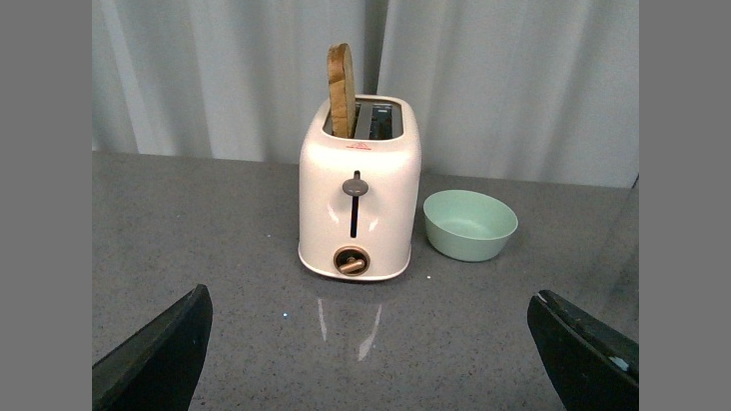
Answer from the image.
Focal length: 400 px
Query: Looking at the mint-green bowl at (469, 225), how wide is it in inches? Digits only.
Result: 4.4
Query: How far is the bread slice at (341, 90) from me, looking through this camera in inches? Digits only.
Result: 16.3
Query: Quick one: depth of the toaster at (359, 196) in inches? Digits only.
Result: 15.2
